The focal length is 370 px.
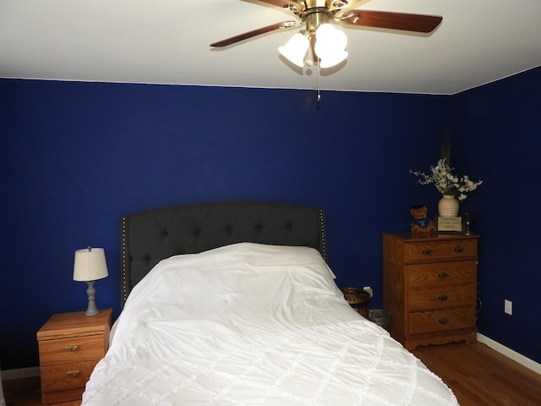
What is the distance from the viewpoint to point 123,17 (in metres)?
1.78

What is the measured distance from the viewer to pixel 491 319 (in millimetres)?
3268

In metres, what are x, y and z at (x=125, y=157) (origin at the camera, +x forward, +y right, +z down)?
(2.93, -1.15, -0.36)

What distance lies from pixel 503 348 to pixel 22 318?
3.89 meters

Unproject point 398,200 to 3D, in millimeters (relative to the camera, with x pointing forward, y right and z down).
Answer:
(3494, 1216, -20)

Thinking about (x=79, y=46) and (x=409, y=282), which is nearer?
(x=79, y=46)

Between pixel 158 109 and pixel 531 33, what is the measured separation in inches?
101

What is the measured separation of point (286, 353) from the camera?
1.81m

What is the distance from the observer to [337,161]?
3338 mm

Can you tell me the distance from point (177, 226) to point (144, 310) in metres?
0.78

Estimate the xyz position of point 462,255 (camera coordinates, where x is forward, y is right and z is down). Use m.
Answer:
(3.22, 1.68, 0.46)

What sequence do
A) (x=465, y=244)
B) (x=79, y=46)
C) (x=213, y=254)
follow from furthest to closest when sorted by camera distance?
(x=465, y=244) > (x=213, y=254) > (x=79, y=46)

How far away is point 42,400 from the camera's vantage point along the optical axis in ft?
8.14

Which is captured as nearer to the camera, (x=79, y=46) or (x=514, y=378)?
(x=79, y=46)

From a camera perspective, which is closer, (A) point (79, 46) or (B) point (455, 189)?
(A) point (79, 46)

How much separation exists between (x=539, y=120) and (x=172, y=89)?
2.84 metres

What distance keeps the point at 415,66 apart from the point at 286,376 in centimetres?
229

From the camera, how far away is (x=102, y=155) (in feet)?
9.48

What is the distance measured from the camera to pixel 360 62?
2.55 meters

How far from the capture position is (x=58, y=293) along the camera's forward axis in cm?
285

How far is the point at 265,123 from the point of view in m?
3.18

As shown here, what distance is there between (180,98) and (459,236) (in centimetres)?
265

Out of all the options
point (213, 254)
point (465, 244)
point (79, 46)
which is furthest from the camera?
point (465, 244)
